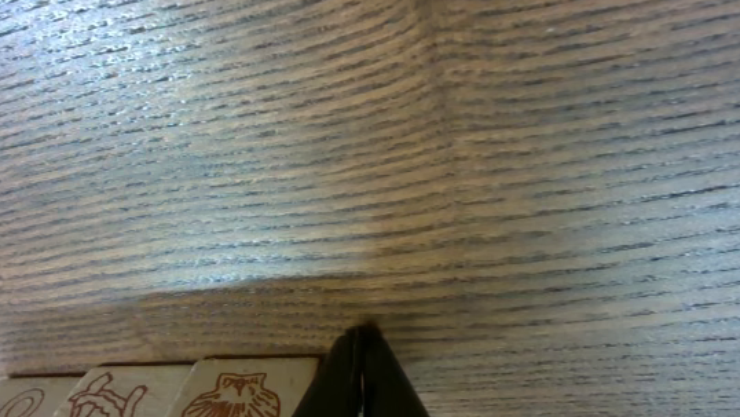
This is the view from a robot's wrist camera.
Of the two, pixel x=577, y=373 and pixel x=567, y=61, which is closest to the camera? Pixel x=567, y=61, by the look of it.
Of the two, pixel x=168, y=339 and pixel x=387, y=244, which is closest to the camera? Pixel x=387, y=244, by the look of it.
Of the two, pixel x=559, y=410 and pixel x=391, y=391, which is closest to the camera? Pixel x=391, y=391, by the look of it.
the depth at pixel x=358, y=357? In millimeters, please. About 83 mm from the camera.
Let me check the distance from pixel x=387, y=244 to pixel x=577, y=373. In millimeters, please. Looks like 49 mm.
